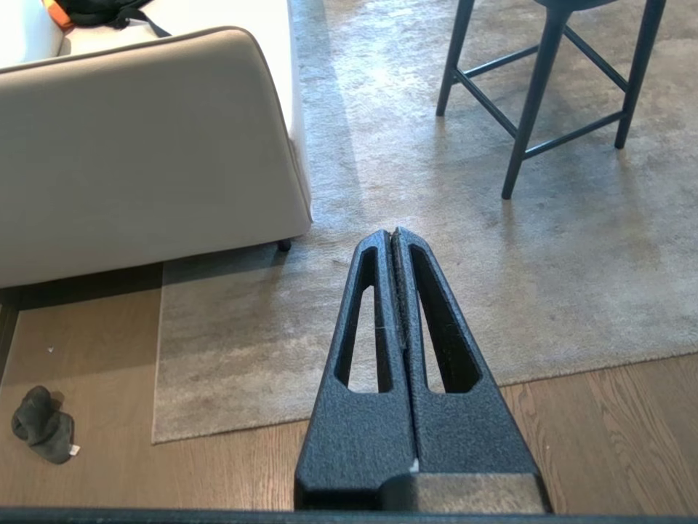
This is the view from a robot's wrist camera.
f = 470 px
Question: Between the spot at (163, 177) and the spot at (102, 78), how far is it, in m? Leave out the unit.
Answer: 0.222

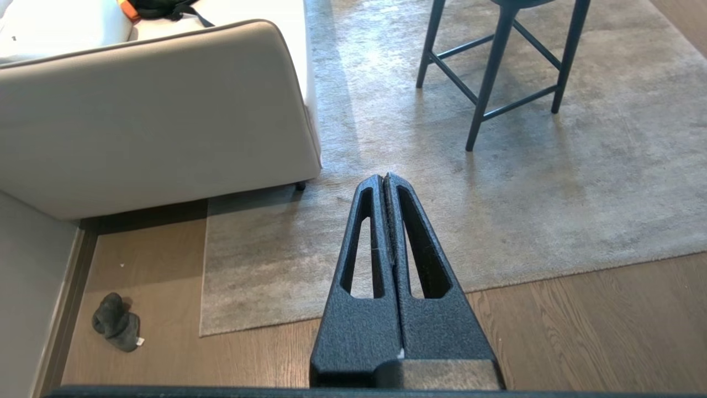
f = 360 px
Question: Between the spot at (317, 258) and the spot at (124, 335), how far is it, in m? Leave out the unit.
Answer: 0.614

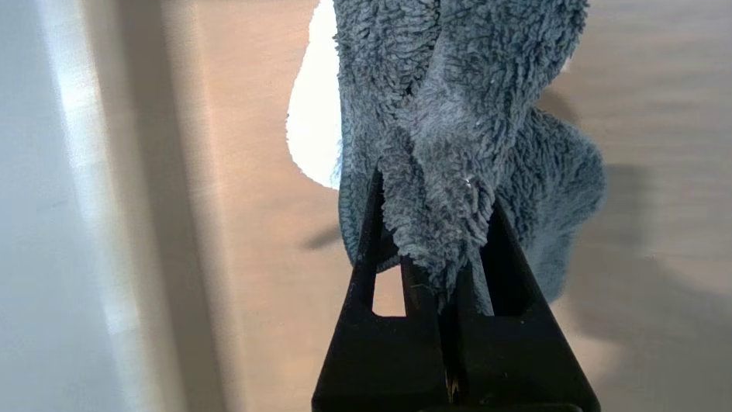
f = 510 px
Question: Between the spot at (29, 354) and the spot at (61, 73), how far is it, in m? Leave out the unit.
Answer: 0.146

